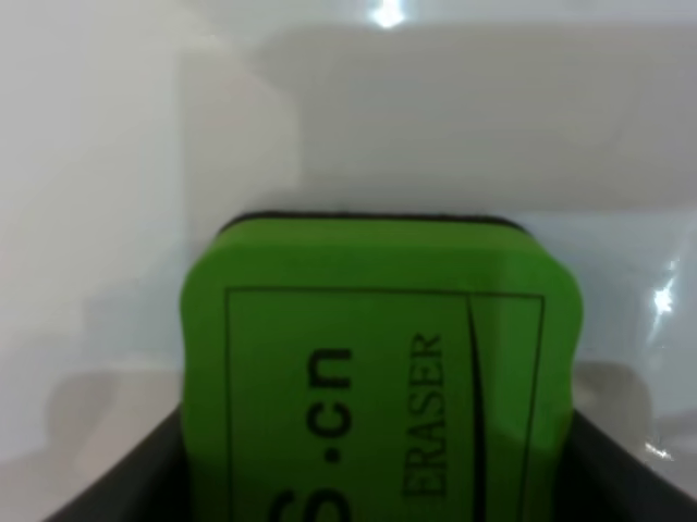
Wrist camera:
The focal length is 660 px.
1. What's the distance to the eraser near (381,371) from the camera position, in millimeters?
92 millimeters from the camera.
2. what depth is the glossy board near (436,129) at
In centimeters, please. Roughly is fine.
The glossy board near (436,129) sits about 10 centimeters away.
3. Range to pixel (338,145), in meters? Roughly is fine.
About 0.10 meters from the camera.
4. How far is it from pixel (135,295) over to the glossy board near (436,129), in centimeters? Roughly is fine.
Just about 6 centimeters.
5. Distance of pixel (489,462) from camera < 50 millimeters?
No
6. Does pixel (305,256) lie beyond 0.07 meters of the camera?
Yes
